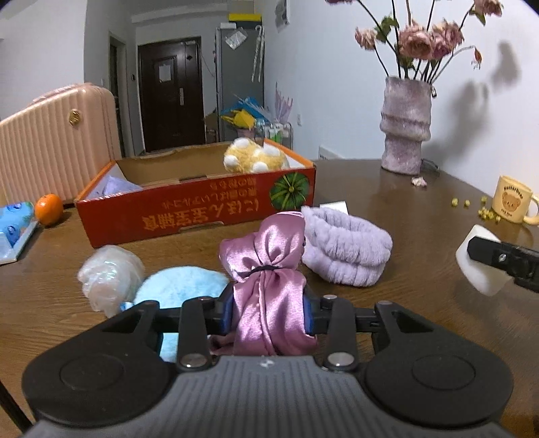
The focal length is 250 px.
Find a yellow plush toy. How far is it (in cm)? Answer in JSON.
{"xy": [252, 156], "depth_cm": 34.2}
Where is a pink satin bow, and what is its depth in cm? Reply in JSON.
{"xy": [266, 270], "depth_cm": 13.7}
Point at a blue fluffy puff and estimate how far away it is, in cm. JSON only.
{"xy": [178, 286], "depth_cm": 17.5}
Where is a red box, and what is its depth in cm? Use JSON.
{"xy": [202, 209], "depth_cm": 30.6}
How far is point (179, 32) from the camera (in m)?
3.22
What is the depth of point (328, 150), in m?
1.40
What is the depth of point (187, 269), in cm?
19.3
